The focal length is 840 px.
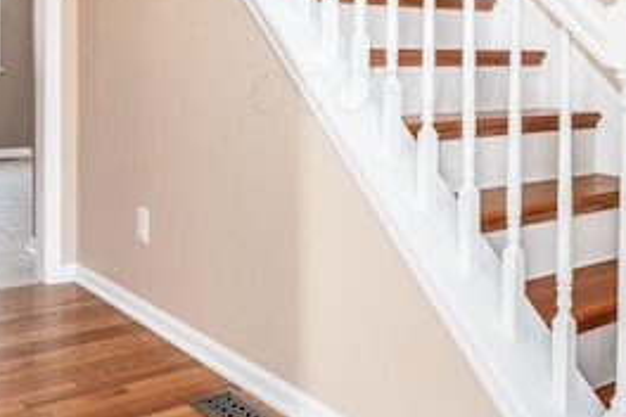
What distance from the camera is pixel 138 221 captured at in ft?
10.0

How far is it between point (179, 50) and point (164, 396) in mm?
1043

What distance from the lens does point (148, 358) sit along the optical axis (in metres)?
2.73

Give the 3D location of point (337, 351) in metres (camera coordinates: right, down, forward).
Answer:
(0.06, 0.34, 2.08)

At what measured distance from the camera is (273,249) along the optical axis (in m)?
2.29

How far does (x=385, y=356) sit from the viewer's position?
1.92 metres

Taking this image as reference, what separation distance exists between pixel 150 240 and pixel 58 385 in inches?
23.6

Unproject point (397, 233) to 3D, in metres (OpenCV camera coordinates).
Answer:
(0.18, 0.05, 1.83)

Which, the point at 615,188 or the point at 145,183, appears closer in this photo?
the point at 615,188

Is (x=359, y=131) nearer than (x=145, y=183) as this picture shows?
Yes

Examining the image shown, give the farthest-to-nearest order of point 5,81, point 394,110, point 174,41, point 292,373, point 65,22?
1. point 5,81
2. point 65,22
3. point 174,41
4. point 292,373
5. point 394,110

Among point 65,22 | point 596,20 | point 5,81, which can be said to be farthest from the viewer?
point 5,81

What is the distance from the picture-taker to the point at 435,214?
1.82 meters

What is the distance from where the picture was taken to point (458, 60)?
7.86 ft

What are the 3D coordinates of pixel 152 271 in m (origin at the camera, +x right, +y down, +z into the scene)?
(-0.53, 0.20, 2.97)

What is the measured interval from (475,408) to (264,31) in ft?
3.66

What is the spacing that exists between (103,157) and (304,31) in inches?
56.2

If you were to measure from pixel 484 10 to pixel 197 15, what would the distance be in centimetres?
98

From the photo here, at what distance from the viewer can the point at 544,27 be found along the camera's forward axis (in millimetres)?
2704

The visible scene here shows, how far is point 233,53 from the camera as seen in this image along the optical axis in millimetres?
2401

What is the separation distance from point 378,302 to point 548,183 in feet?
2.28

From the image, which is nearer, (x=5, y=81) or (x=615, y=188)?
(x=615, y=188)

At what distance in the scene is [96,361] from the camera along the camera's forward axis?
8.95ft
